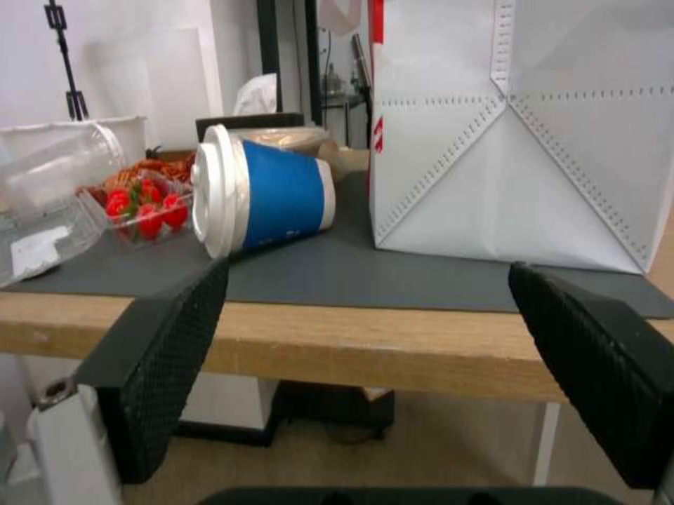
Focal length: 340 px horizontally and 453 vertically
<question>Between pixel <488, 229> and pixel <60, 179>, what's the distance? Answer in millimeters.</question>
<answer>around 546 mm</answer>
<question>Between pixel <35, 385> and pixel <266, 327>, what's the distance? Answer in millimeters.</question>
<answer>around 1472 mm</answer>
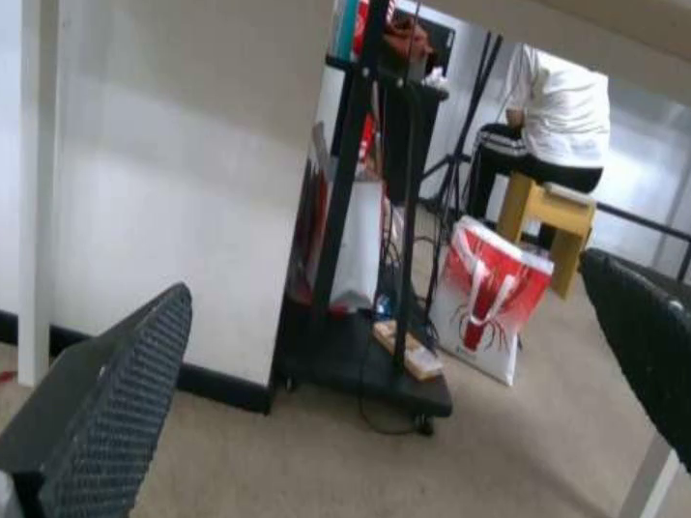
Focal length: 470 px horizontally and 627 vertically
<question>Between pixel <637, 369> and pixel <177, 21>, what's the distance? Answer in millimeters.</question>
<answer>around 818 mm</answer>
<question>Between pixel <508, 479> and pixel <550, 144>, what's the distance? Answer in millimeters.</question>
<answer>around 1394 mm</answer>
